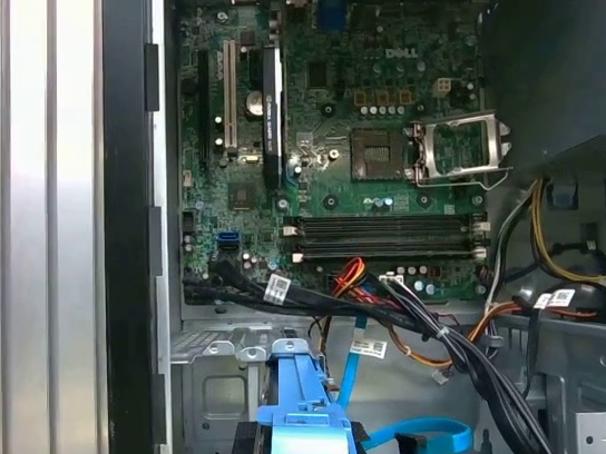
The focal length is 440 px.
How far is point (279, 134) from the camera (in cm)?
28.8
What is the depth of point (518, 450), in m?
0.245
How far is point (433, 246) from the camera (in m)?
0.345
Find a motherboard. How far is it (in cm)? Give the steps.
Pixel: (309, 97)
Edge pixels: (181, 150), (488, 150)
Span in pixels = 488 - 181 = 307 px
Physical span: about 24.3 cm
Depth = focal length * physical span / span in pixels = 440 * 24.3 / 307 = 34.8 cm
